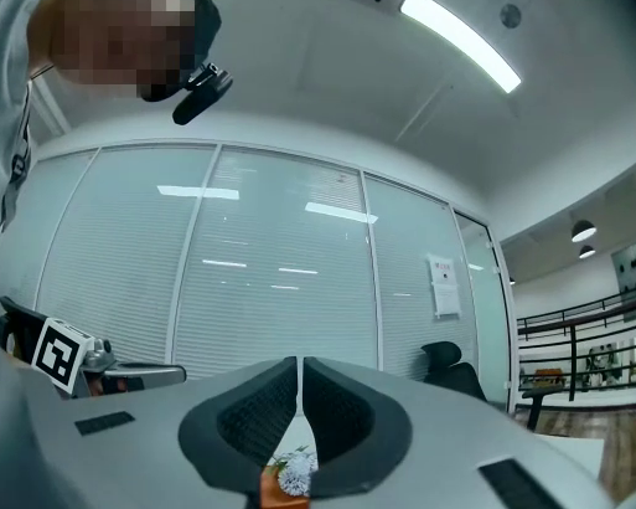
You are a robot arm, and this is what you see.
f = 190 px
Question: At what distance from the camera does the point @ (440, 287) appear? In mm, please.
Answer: 1394 millimeters

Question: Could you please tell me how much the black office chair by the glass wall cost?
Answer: I'm afraid the photo can't tell me what the chair cost.

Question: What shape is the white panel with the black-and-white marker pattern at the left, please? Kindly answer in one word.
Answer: Square

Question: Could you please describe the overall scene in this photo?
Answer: This is a wide, fisheye-style view of an indoor office space, with dark gripper jaws at the bottom centre and a wall of glass panels with blinds behind them. A person with a blurred face is partly visible at the upper left, and a black chair stands near the glass. On the right, an open area with dark railings and hanging lamps can be seen.

